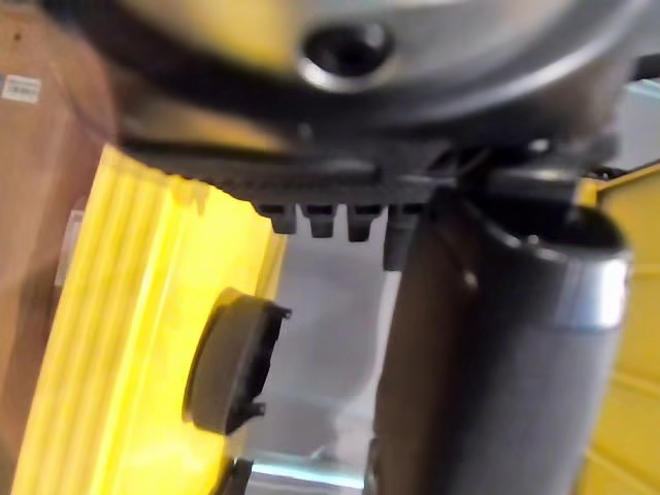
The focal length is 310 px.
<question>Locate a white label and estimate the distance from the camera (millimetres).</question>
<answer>(x=21, y=87), 315 mm</answer>
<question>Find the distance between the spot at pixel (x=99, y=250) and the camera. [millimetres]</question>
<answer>roughly 158 mm</answer>
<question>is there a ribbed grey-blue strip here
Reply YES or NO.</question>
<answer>NO</answer>
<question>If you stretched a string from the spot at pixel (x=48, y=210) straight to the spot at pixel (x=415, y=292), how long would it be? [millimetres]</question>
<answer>roughly 429 mm</answer>
